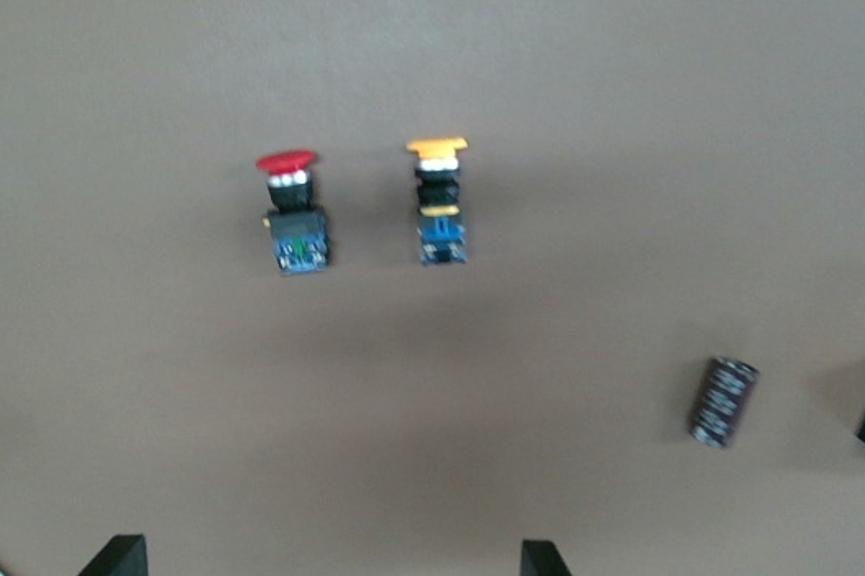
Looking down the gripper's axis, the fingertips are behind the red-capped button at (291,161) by 26 centimeters.
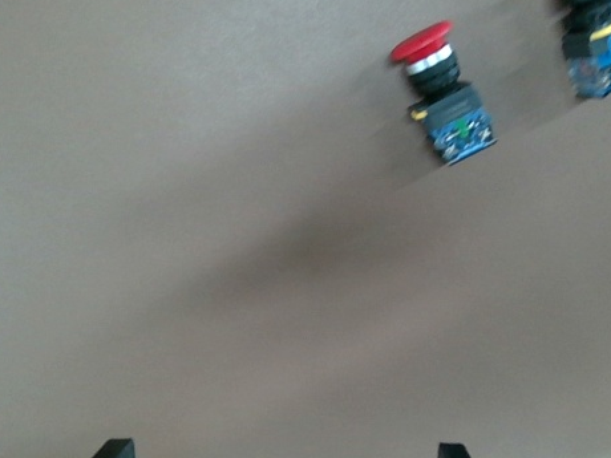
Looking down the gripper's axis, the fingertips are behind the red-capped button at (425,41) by 15 centimeters.
